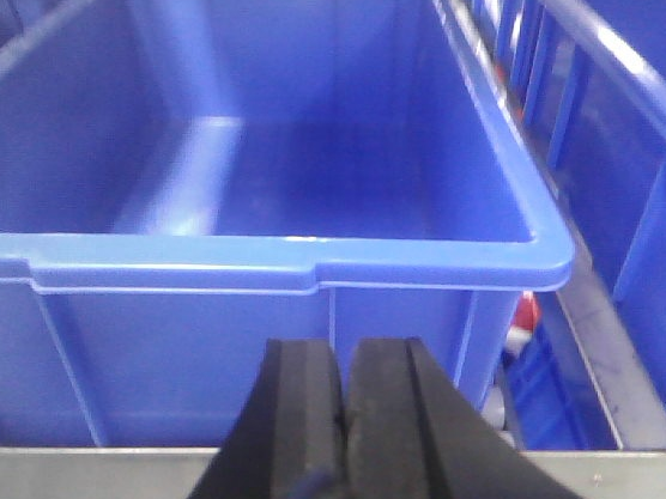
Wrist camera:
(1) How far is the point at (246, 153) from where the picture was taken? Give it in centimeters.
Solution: Roughly 67.5 centimeters from the viewpoint.
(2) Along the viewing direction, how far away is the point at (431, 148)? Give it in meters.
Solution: I'd estimate 0.563 meters.
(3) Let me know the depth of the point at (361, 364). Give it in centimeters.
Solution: Approximately 10.9 centimeters.
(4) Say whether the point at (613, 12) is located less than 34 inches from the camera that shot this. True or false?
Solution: True
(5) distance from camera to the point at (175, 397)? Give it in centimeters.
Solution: I'd say 34.0 centimeters.
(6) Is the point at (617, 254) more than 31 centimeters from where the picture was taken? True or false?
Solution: True
